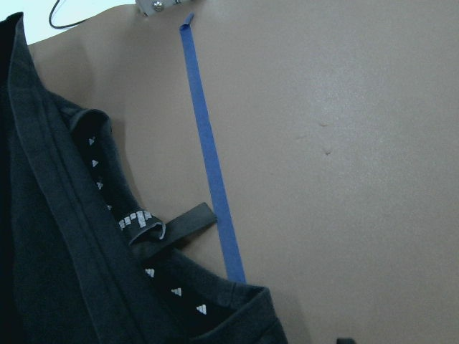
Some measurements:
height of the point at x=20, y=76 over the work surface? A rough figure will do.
1 inch

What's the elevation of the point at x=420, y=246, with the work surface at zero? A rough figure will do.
0 inches

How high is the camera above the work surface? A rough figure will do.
8 inches

